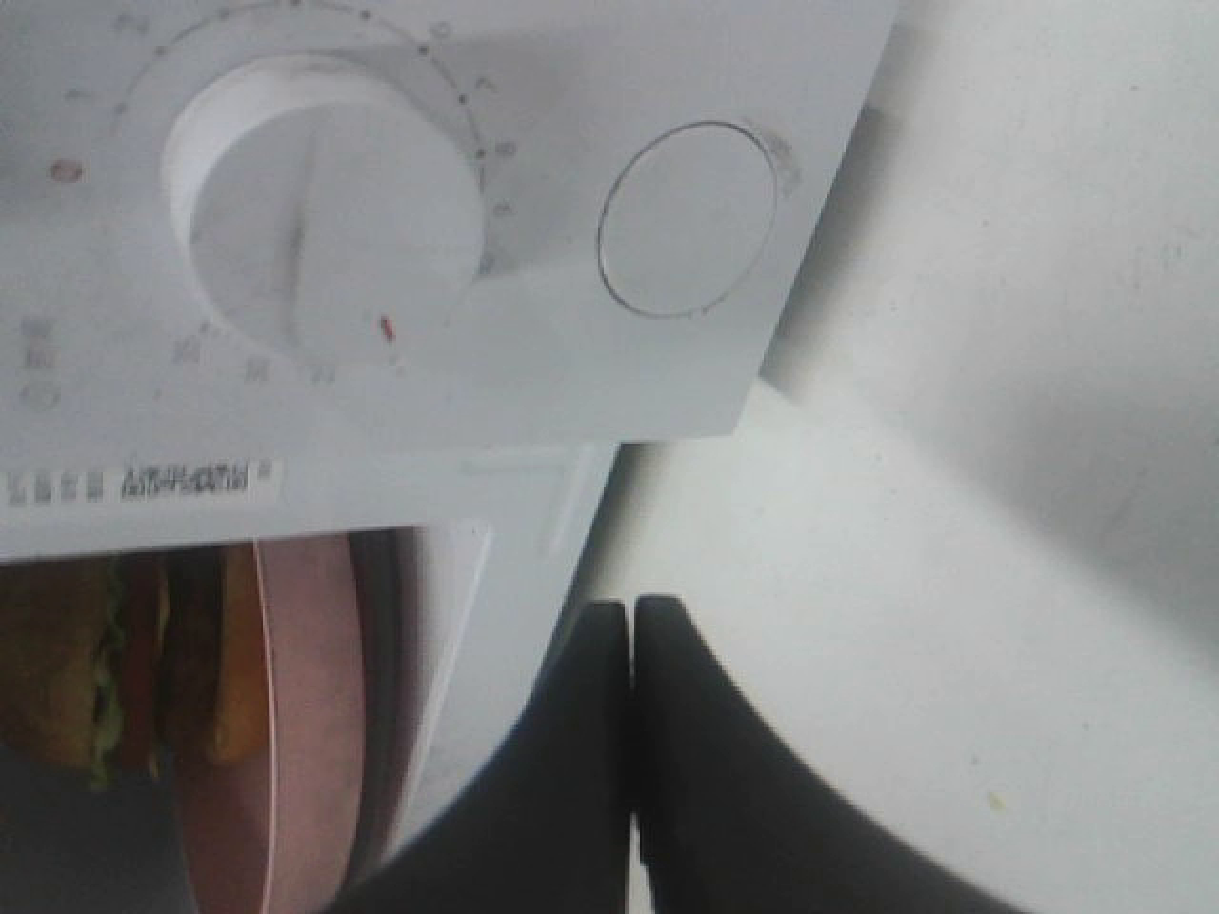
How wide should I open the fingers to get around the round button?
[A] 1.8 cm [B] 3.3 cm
B
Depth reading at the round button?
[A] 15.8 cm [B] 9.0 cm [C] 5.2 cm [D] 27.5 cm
A
